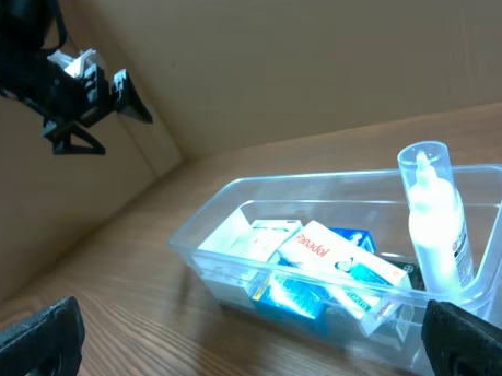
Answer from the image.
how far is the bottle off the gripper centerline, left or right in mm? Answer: right 110
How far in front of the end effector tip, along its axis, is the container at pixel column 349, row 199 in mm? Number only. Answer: 254
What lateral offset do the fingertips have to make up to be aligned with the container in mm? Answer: right 87
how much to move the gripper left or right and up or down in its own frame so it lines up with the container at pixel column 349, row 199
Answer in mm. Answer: right 87, then down 93
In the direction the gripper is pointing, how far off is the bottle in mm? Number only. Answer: 126
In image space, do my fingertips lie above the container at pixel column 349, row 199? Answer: no
